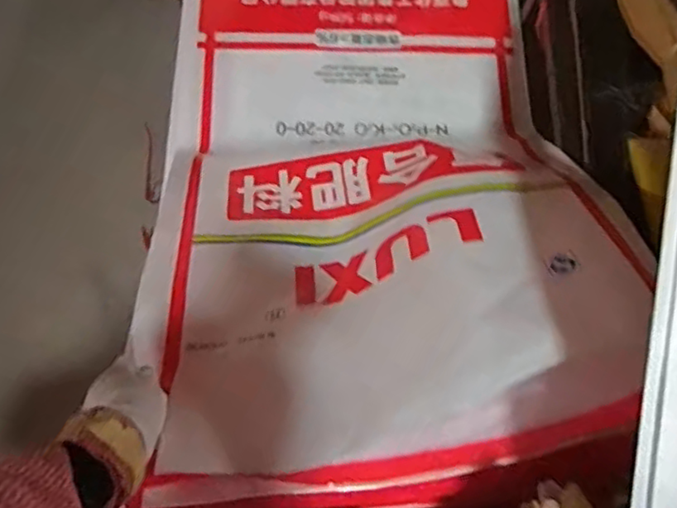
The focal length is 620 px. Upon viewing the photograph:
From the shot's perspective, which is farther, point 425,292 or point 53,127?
point 53,127

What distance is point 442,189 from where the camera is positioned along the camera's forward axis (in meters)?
0.77

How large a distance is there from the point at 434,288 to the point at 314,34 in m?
0.59

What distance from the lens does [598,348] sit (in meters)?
0.59

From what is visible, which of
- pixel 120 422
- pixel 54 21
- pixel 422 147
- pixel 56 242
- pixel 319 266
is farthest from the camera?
pixel 54 21

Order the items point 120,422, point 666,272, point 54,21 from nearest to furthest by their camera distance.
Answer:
point 666,272 → point 120,422 → point 54,21

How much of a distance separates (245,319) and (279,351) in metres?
0.06

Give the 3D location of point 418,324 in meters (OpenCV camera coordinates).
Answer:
(0.080, 0.069, 0.610)

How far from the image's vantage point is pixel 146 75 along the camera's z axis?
1382mm

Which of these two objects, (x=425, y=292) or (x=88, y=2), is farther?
(x=88, y=2)

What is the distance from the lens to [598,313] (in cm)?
59.5

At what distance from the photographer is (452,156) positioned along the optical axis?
0.82m

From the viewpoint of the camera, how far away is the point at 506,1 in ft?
3.55

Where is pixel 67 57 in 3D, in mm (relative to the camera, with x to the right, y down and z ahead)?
(-581, -425, 1357)

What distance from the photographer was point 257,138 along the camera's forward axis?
3.170 ft

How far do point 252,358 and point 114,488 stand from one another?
19.8 cm

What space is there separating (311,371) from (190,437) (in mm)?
127

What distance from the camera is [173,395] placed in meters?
0.62

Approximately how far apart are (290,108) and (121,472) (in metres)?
0.65

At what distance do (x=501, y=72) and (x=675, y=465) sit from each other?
79.9cm

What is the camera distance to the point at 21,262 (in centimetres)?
117.3

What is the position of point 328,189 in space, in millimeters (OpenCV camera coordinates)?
(-12, -89, 844)
